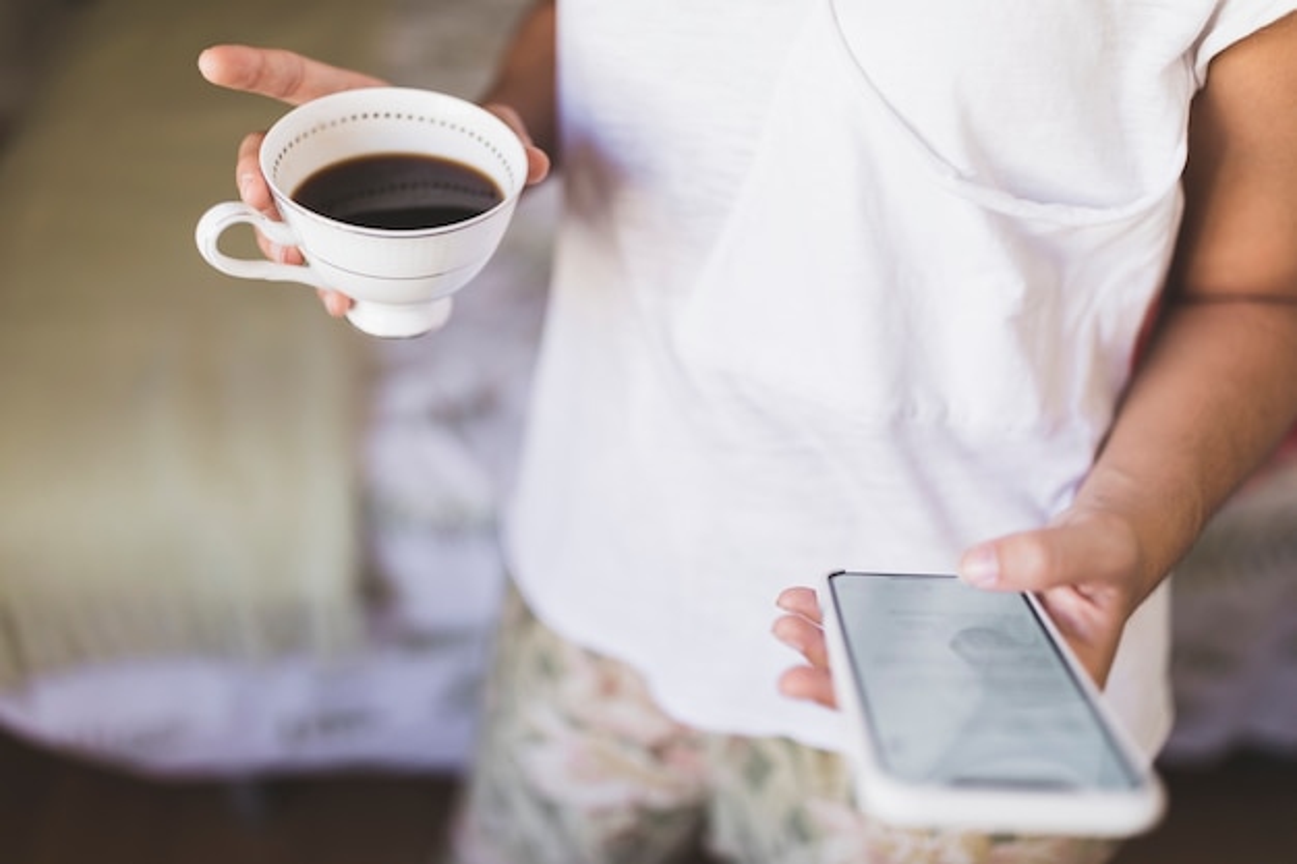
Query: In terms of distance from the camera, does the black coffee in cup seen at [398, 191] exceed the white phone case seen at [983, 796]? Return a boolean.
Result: true
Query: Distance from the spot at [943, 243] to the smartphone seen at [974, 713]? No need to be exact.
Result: 6 inches
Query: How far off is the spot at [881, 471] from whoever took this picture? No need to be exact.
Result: 27 inches
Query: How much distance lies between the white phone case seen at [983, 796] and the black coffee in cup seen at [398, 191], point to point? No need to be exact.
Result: 12 inches
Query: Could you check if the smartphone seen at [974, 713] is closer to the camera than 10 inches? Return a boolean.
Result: false
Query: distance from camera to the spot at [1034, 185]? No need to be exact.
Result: 25 inches
